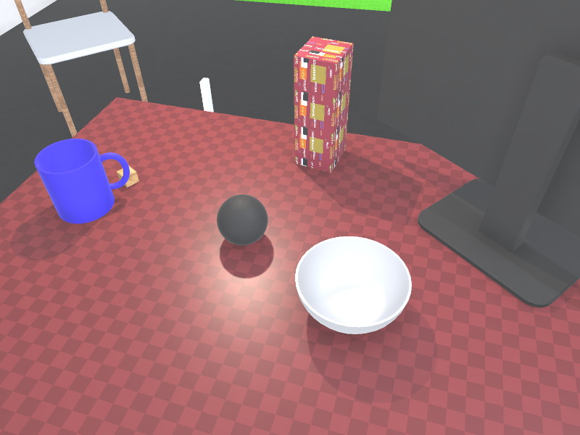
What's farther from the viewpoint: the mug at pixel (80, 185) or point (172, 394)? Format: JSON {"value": "mug at pixel (80, 185)"}
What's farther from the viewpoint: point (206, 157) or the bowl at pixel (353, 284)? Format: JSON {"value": "point (206, 157)"}
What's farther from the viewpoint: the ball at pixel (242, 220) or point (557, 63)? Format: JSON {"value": "ball at pixel (242, 220)"}
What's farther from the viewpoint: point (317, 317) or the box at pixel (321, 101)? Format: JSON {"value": "box at pixel (321, 101)"}
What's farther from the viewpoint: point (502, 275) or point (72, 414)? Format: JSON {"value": "point (502, 275)"}
